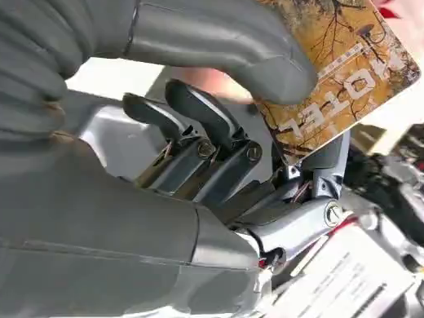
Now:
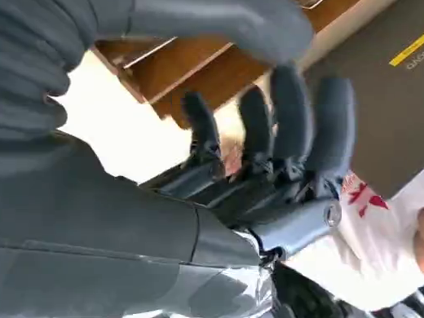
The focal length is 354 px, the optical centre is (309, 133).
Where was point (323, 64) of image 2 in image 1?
out of view
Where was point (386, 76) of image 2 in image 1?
out of view
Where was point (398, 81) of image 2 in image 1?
out of view
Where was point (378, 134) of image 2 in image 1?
out of view
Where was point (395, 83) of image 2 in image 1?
out of view
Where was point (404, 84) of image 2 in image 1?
out of view
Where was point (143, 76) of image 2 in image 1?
out of view
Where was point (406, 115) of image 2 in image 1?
out of view
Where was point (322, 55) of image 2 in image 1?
out of view
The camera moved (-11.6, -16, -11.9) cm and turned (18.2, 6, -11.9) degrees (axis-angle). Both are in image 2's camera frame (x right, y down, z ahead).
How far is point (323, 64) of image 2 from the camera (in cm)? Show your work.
In image 1: out of view, so can't triangulate
Depth by eye ≈ 52.3 cm
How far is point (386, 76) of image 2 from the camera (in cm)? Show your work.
In image 1: out of view, so can't triangulate
Depth by eye ≈ 45.8 cm
